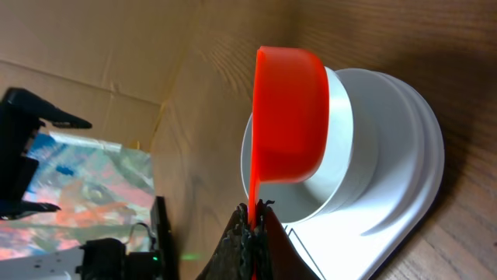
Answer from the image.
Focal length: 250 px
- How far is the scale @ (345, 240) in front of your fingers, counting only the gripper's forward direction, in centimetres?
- 7.5 centimetres along the approach axis.
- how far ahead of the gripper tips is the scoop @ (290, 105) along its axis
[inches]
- Around 0.8 inches forward.
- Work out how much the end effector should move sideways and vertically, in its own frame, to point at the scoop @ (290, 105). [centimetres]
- It's 1.7 centimetres right and 4.3 centimetres up.
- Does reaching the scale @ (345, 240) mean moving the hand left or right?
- I'd say right.
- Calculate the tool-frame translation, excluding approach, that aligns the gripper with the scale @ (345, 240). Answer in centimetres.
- Move 7.8 centimetres right and 8.4 centimetres down.
